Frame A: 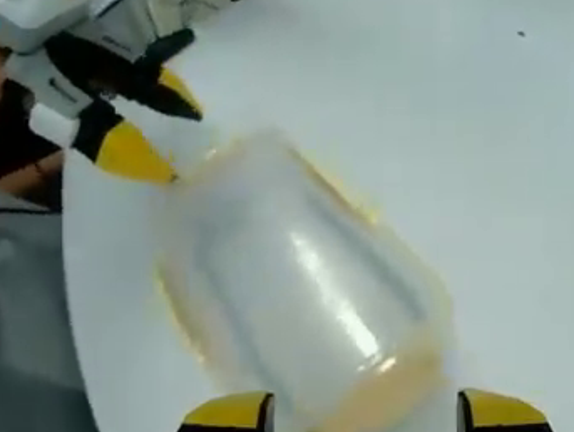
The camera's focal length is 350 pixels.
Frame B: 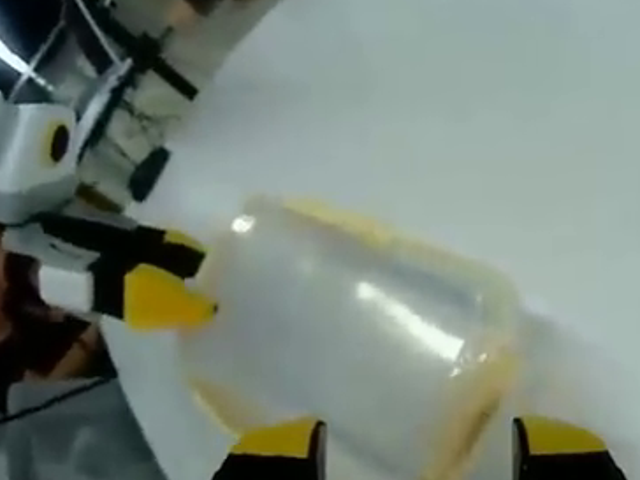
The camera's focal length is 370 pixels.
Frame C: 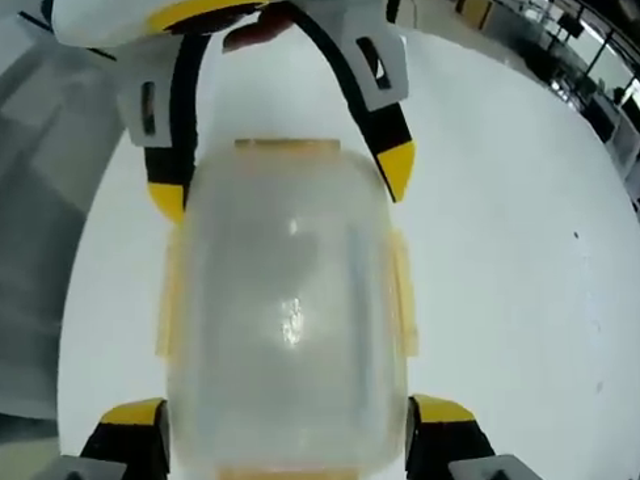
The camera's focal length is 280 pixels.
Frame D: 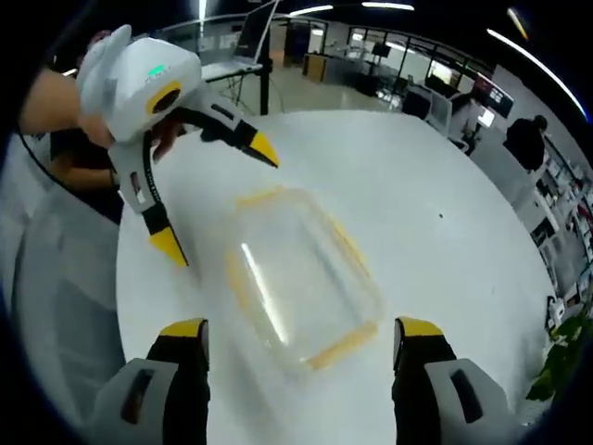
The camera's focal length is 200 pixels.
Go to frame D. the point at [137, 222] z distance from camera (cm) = 25.8
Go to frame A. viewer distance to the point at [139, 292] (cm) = 29.2
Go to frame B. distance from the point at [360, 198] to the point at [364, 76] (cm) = 15.0
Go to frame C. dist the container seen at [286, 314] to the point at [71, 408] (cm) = 20.9
